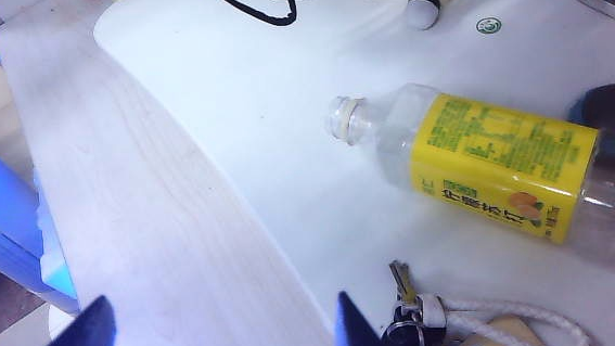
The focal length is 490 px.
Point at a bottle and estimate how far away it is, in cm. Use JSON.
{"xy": [536, 174], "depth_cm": 24.9}
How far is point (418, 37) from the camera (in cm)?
41.6
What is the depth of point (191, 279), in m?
0.39
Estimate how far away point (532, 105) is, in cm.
34.2
